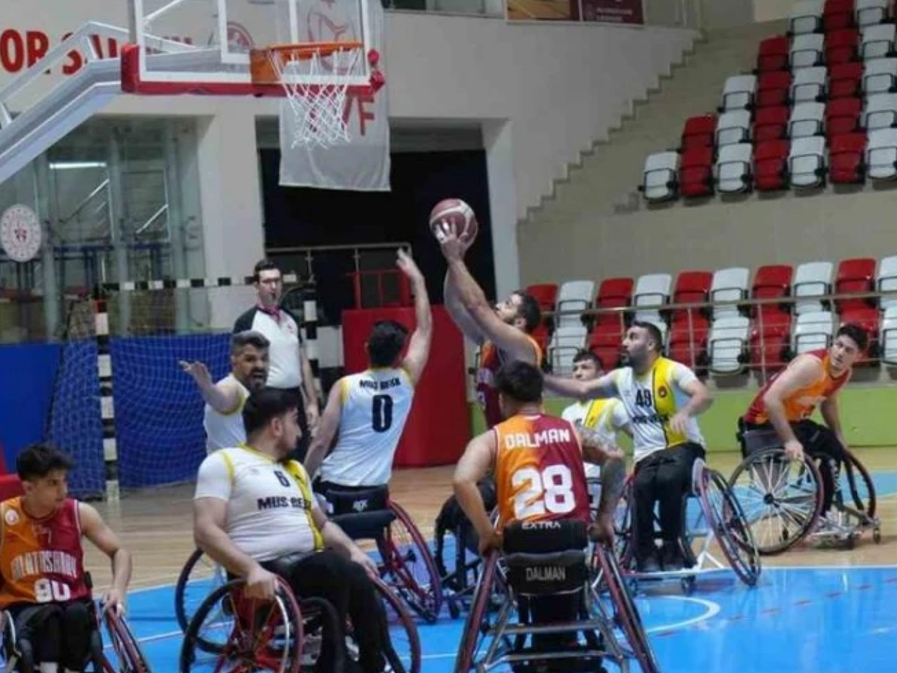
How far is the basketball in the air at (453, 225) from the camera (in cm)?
784.0
